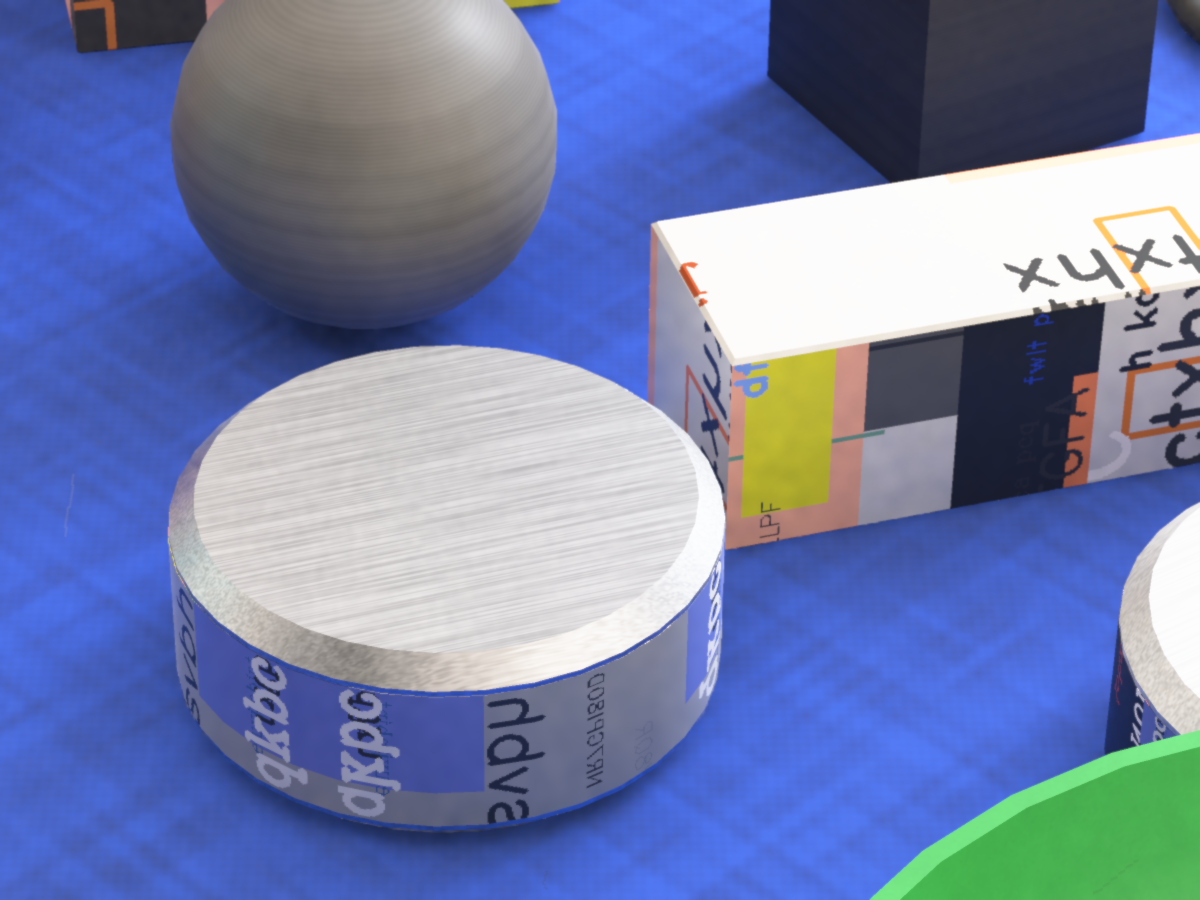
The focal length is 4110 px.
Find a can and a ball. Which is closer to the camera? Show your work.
Can: pixel (447, 588), depth ≈ 60.7 cm
Ball: pixel (364, 152), depth ≈ 67.6 cm
Comparison: 60.7 < 67.6
Answer: can
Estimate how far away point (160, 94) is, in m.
0.78
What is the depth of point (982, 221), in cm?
68.1
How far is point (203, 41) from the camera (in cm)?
69.6
